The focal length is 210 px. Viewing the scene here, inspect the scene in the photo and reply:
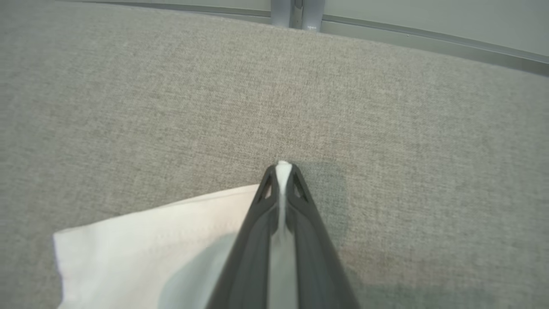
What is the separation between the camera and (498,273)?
84mm

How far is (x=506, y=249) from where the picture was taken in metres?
0.09
